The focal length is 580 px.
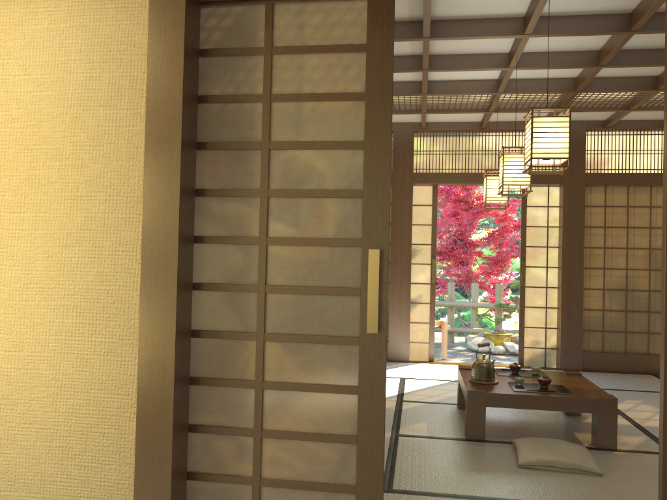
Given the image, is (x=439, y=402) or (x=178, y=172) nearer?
(x=178, y=172)

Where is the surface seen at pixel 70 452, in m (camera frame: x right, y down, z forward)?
(-0.97, 0.75, 2.14)

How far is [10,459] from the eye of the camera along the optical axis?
2.17 metres

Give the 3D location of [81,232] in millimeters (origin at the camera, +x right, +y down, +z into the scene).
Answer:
(-936, -64, 2148)

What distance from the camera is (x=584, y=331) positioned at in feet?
22.8

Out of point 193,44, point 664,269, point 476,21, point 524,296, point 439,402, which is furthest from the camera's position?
point 524,296

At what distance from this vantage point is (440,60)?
195 inches

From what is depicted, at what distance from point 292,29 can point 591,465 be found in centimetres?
302

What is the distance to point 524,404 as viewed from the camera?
4.01 metres

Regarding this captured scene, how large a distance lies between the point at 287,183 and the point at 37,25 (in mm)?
1127

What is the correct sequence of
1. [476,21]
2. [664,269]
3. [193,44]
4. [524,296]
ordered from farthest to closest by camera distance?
[524,296], [476,21], [193,44], [664,269]

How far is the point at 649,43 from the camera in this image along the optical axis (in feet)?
15.1

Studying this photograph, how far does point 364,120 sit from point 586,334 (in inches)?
230

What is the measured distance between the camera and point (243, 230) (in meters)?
2.19

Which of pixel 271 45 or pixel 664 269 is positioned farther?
pixel 271 45

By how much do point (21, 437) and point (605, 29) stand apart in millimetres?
4279

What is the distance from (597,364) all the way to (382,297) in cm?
575

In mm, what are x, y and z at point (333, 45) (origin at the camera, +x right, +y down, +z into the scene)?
(1, -762, 2150)

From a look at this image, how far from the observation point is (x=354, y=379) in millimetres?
2116

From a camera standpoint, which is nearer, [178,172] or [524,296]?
[178,172]

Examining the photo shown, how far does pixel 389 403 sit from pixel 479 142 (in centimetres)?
366

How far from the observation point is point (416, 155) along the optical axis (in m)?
7.29

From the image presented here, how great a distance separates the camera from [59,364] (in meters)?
2.15
